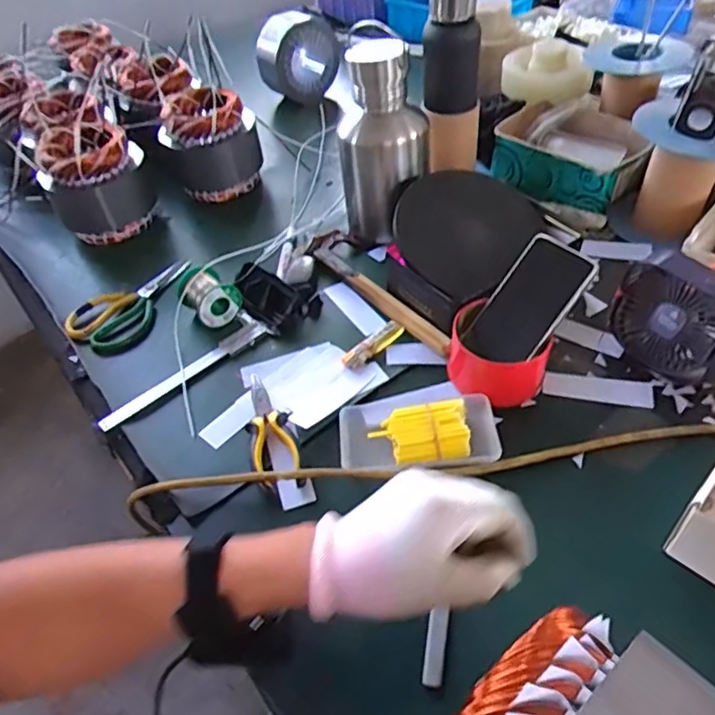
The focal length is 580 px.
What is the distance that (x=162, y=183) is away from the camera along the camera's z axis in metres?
0.972

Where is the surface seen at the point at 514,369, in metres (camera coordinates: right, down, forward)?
(0.163, 0.013, 0.605)

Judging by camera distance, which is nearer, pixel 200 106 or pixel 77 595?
pixel 77 595

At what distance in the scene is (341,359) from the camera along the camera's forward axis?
27.06 inches

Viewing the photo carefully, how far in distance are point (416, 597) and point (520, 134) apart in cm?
80.7

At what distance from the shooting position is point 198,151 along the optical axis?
946 mm

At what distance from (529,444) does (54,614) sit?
1.416ft

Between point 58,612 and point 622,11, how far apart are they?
4.854 ft

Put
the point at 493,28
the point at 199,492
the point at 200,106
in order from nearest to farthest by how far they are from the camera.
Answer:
the point at 199,492 < the point at 200,106 < the point at 493,28

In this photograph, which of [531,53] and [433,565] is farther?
[531,53]

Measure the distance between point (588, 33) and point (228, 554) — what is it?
1.188 meters

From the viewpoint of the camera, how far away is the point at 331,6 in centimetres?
156.1

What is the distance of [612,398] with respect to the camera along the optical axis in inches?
24.73

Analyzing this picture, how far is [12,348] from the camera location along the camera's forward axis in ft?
6.283

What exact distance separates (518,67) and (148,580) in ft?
3.315

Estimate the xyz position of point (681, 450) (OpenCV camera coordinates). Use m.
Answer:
(0.313, 0.090, 0.563)

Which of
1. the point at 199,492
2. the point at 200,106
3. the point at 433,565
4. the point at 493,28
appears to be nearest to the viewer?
the point at 433,565

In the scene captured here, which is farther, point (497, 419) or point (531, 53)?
point (531, 53)

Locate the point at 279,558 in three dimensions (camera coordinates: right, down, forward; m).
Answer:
(-0.051, 0.131, 0.381)

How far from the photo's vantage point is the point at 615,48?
0.914 m

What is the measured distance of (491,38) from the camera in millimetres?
1115

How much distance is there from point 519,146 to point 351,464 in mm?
589

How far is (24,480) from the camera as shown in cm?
168.2
